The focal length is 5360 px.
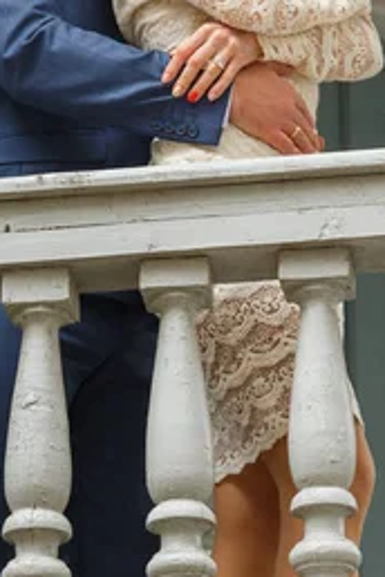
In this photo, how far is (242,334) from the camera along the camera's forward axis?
7438 millimetres

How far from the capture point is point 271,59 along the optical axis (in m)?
7.61

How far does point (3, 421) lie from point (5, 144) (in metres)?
0.50

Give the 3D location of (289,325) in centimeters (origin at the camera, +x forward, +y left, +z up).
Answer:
(743, -13, -5)

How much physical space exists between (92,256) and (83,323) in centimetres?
61

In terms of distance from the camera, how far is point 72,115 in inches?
291

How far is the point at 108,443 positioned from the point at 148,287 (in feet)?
2.34

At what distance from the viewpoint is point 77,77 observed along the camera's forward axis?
7.33 metres

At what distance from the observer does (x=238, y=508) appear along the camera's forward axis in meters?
7.45

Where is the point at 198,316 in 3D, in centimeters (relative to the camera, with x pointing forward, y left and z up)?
(734, -1, -4)

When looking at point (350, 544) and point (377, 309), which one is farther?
point (377, 309)

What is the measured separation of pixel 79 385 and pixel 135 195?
67 cm

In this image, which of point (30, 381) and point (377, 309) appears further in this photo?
point (377, 309)

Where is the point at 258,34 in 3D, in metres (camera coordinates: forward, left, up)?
(7.53, -0.09, 0.36)

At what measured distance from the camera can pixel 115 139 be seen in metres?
7.65

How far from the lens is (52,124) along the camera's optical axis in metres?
7.63

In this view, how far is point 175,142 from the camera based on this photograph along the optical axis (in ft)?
24.6

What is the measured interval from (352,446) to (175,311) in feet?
1.12

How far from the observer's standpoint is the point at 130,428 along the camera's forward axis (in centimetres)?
753

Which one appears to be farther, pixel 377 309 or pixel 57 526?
pixel 377 309

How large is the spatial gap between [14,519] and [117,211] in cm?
49
